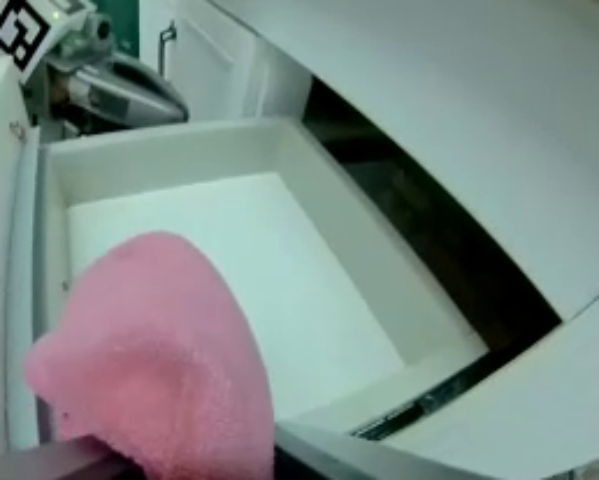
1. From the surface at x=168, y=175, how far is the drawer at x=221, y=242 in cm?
8
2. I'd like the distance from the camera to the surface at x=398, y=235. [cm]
26
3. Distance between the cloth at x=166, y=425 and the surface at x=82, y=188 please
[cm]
26
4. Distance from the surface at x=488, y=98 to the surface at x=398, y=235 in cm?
14
